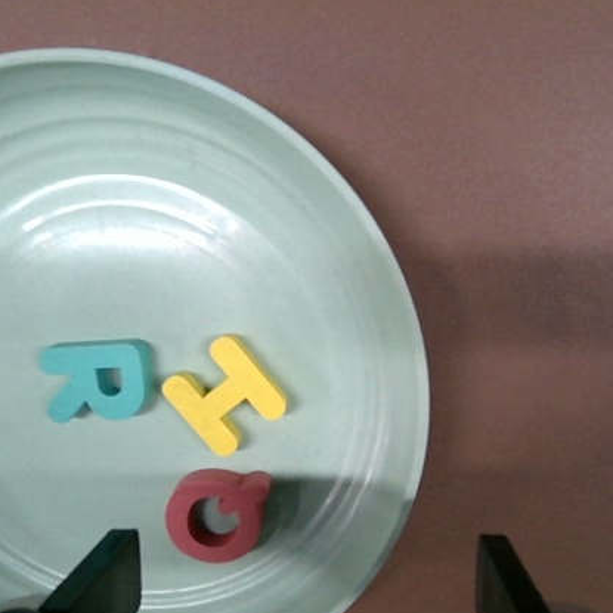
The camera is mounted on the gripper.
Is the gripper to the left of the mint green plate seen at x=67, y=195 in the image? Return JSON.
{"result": false}

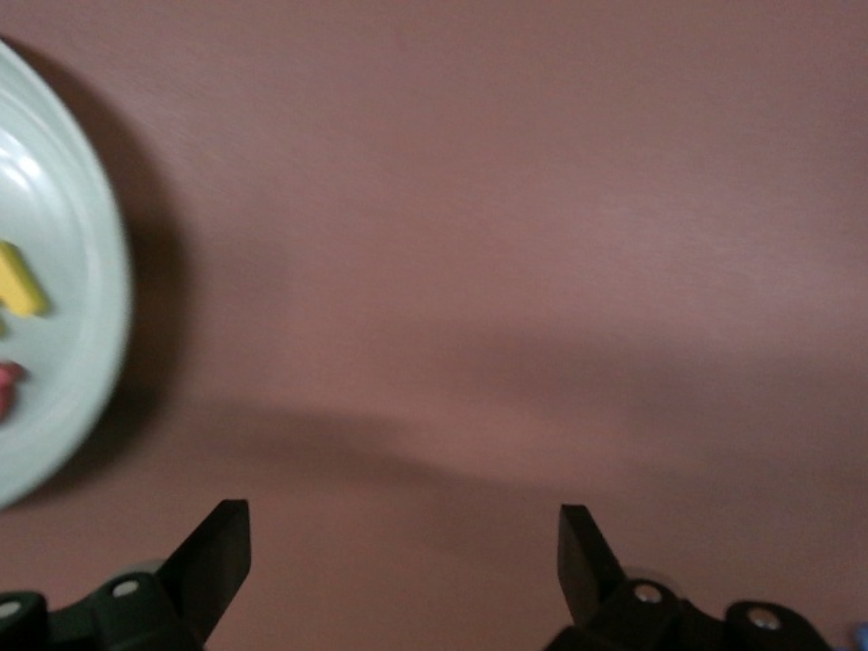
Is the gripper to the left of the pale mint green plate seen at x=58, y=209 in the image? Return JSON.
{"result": false}

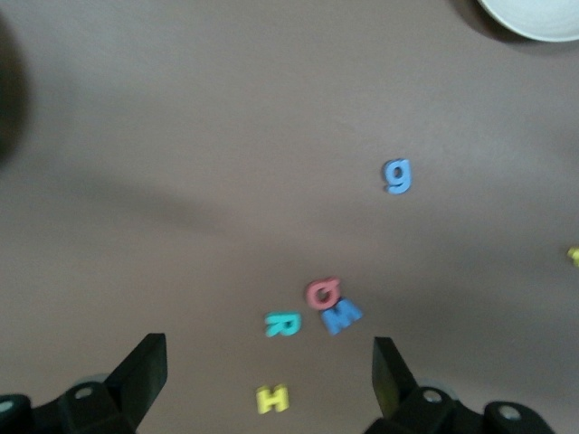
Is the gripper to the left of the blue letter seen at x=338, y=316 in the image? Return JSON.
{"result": true}

